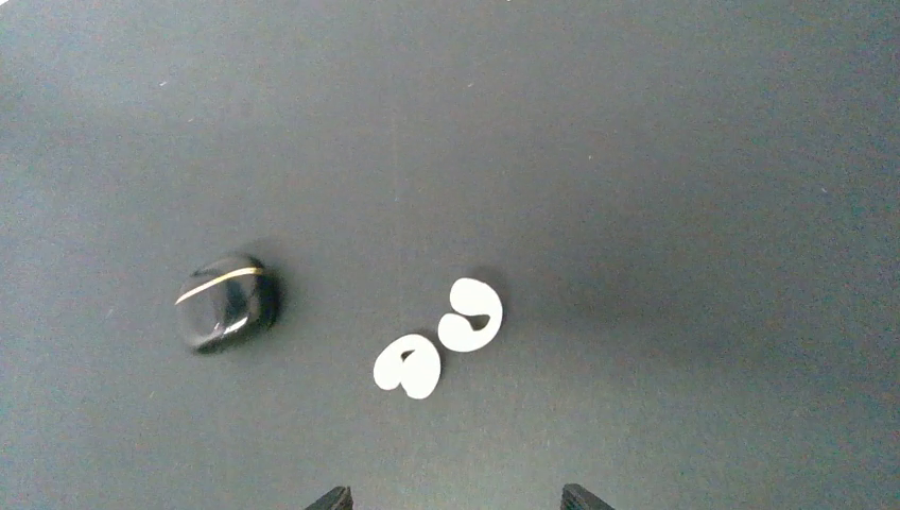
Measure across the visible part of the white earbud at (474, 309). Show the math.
Actual span ≈ 2.8 cm
Endpoints: (459, 351), (484, 284)
Span in the image = √((484 − 459)² + (351 − 284)²) = 72 px
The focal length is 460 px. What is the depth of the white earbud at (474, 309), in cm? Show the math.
Distance = focal length × actual span / span in the image = 460 × 2.8 / 72 = 17.9 cm
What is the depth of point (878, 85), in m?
0.153
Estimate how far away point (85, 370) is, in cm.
27.6
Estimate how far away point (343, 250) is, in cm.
22.2
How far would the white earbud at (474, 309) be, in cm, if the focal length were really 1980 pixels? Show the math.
Distance = focal length × actual span / span in the image = 1980 × 2.8 / 72 = 77.0 cm
